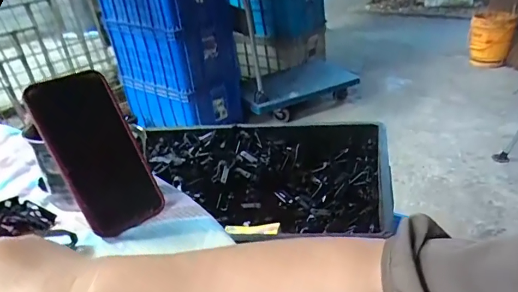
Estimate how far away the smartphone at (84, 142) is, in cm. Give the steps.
Opposite edges: (59, 77), (134, 227)
Actual span across the view ≈ 16.7 cm
Span in pixels = √((134 − 59)² + (227 − 77)²) = 168 px
Focal length ≈ 430 px
Distance = focal length × actual span / span in pixels = 430 × 16.7 / 168 = 42.7 cm
